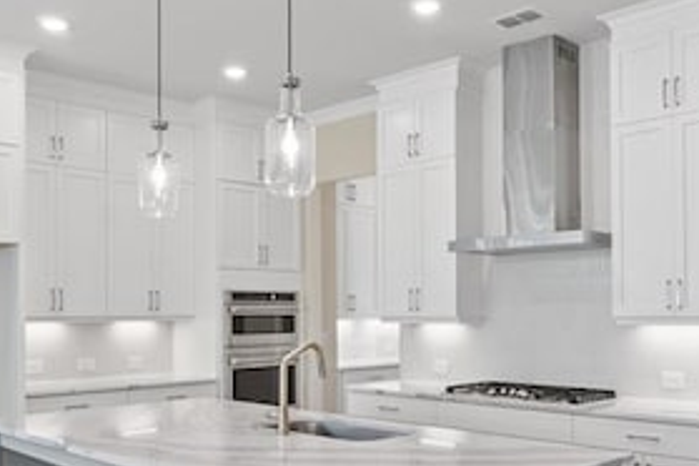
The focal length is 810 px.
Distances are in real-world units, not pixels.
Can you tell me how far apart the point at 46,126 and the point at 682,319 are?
418 cm

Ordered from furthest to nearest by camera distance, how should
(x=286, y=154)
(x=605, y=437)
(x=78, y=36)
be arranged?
(x=78, y=36) → (x=605, y=437) → (x=286, y=154)

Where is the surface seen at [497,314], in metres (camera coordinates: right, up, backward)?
(0.96, -0.54, -5.25)

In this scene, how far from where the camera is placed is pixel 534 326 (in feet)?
16.5

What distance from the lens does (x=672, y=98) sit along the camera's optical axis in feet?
13.8

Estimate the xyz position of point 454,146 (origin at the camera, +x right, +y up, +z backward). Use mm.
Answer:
(666, 536, -5229)

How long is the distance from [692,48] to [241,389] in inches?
150

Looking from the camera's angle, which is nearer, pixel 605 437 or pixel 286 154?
pixel 286 154

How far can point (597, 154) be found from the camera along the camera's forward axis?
4.88 meters

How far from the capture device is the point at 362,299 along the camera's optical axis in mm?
6515

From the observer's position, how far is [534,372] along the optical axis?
5.01m

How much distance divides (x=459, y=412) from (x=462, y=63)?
2.18 metres

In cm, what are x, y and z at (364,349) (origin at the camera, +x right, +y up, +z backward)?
(14, -110, -746)

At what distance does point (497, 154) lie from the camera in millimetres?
5397

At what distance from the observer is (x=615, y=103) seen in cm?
442

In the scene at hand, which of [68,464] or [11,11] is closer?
[68,464]

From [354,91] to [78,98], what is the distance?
6.42 feet

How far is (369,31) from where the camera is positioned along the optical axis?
15.4 ft

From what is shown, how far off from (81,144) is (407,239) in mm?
2371

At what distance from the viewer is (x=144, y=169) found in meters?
3.38

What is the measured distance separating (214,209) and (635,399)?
3262 millimetres

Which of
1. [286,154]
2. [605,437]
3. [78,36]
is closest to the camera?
[286,154]

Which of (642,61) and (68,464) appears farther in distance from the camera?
(642,61)
